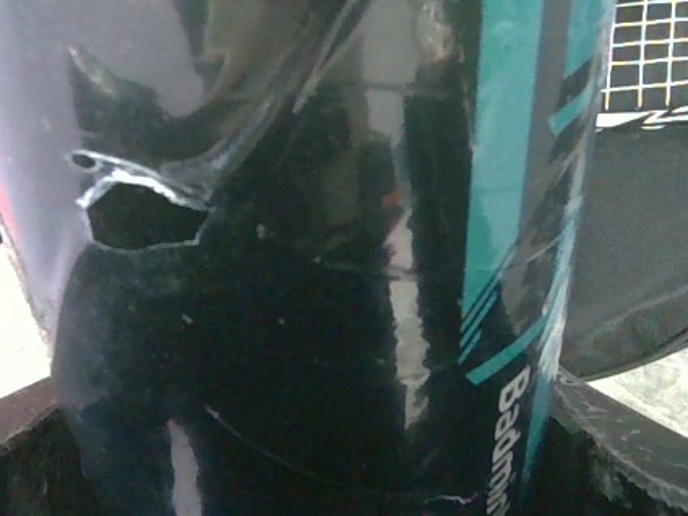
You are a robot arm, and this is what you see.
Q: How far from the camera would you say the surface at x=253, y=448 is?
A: 2.6 in
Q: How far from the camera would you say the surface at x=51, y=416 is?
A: 3.6 in
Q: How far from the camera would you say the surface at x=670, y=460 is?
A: 3.0 in
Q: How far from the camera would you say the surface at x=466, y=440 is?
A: 2.8 in
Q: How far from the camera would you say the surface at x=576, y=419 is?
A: 3.6 in
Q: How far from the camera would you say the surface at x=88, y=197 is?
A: 2.2 in
